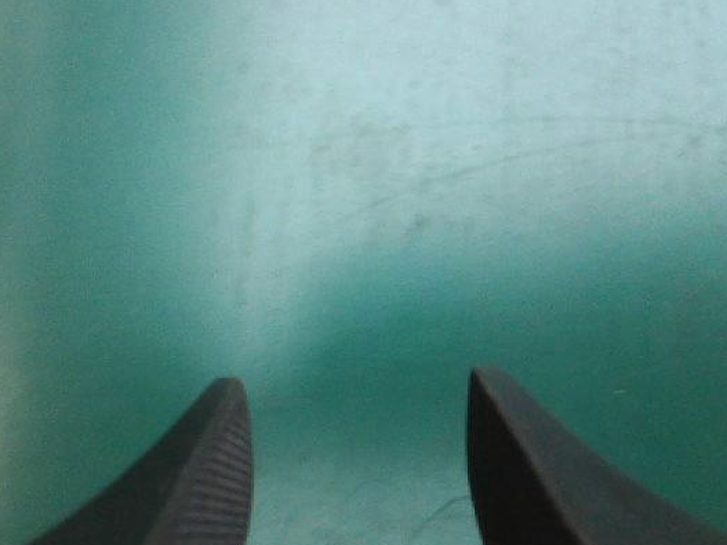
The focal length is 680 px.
[request] I need to know if the point at <251, 13> is closer than 15 in to the camera. Yes or no?
[reply] yes
[request] depth from camera for the point at <704, 489>
Give it in inches. Just the number.
[reply] 10.1
[request] The point at <722, 501> — depth, in inches? Just the number.
[reply] 10.1
[request] Depth estimate for the point at <33, 443>, please. Give it in inches. Just the number.
[reply] 8.0
[request] Let me check the distance from the point at <704, 489> to the point at <593, 10>. Give it in inches. Just the number.
[reply] 7.2
[request] camera to the point at <315, 51> distance pls
Give it in inches. Just the number.
[reply] 9.2
